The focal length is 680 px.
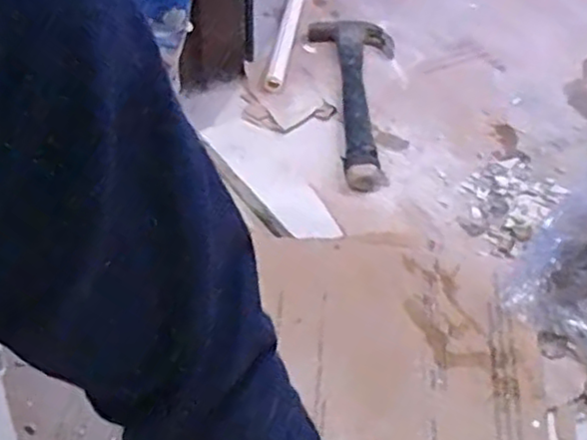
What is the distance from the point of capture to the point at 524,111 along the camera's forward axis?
92.7cm

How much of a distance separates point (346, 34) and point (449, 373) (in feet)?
1.791

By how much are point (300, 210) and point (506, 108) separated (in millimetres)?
348

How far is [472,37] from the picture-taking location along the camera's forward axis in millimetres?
1063

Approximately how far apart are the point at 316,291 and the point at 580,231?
1.010ft

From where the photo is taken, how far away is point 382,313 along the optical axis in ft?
2.290

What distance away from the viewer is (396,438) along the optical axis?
624 mm

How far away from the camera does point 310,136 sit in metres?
0.883

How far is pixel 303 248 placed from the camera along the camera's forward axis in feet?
2.478

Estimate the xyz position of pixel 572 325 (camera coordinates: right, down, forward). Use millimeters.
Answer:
(279, 105, 677)

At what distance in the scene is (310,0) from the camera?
109.5cm

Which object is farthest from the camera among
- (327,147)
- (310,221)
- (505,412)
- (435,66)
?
(435,66)

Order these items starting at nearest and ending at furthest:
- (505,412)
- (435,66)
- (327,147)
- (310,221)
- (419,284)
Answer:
1. (505,412)
2. (419,284)
3. (310,221)
4. (327,147)
5. (435,66)

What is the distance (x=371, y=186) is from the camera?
805 millimetres

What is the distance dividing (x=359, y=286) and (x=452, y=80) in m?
0.408

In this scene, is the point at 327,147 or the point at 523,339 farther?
the point at 327,147

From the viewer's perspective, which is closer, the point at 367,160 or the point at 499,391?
the point at 499,391

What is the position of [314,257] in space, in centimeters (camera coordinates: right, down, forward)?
(2.5, 4.1, 74.7)

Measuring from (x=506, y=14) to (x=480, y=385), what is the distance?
700 millimetres

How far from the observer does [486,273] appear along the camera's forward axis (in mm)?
713

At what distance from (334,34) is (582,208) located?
433mm

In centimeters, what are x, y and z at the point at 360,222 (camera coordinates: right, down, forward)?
(7.8, 0.3, 77.6)

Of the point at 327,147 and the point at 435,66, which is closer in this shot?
the point at 327,147
